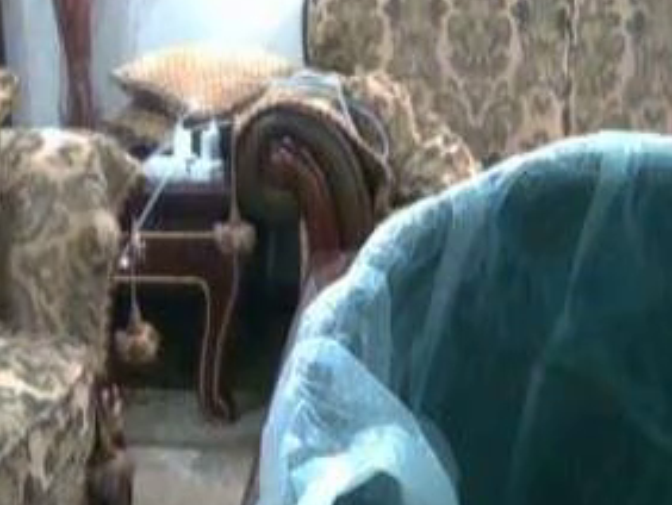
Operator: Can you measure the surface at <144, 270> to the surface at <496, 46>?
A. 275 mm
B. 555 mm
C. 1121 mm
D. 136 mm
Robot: C.
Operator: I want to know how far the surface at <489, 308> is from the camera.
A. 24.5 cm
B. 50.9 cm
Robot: A.
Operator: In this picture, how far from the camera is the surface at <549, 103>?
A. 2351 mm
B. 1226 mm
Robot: A.
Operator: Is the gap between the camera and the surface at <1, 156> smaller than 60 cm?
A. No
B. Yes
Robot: A.
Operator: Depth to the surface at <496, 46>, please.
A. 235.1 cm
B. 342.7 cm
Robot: A.
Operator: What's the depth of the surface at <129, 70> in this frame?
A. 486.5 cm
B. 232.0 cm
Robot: B.
